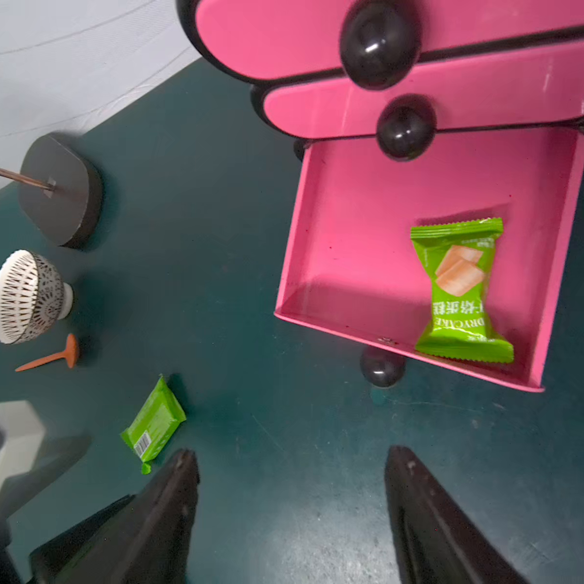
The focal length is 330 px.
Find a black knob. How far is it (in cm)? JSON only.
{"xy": [379, 41], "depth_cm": 12.2}
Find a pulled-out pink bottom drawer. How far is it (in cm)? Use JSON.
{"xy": [356, 288], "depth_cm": 26.7}
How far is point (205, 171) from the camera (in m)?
0.38
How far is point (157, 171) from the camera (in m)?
0.42
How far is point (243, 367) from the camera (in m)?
0.31
